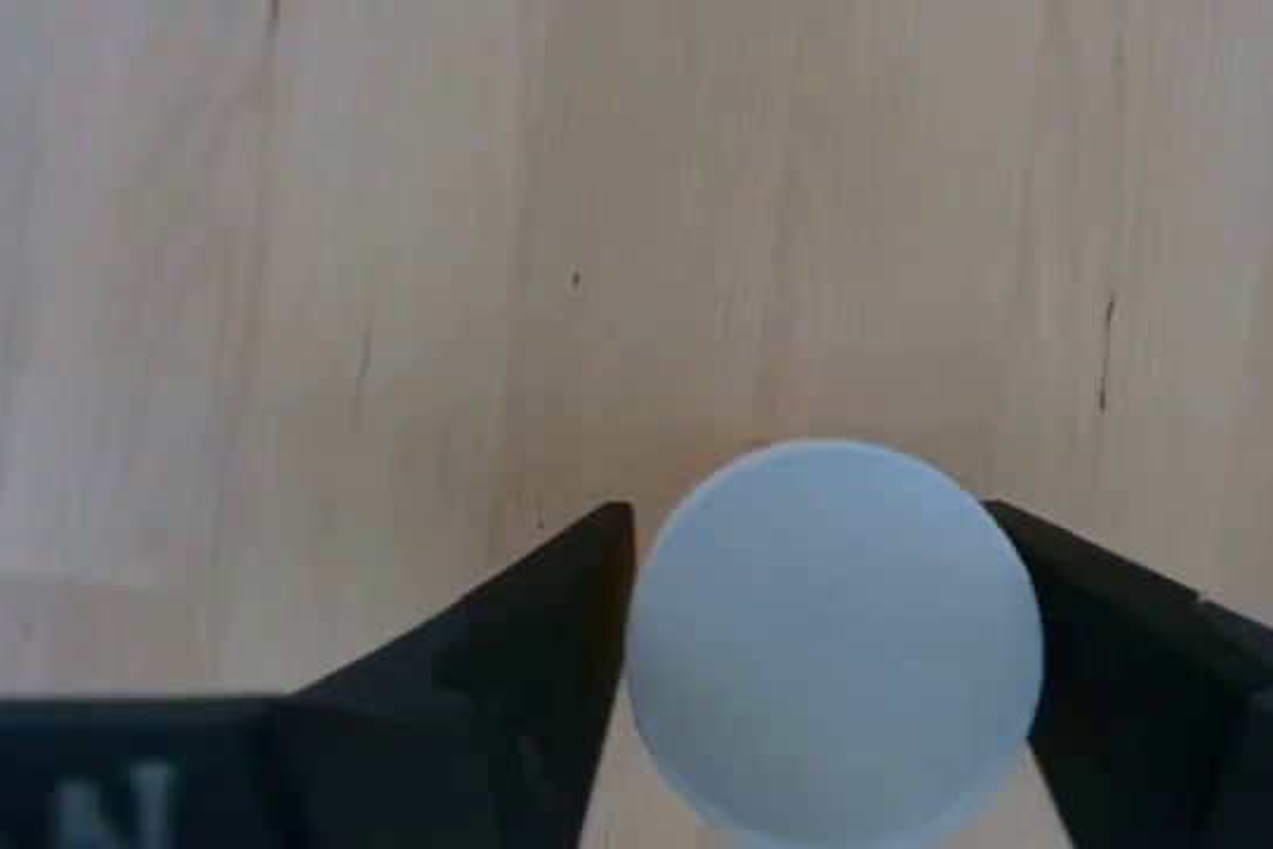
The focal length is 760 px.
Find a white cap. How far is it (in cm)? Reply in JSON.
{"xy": [835, 673], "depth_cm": 7.4}
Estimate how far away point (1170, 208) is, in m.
0.145
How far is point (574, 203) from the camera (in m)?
0.143
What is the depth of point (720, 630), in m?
0.075
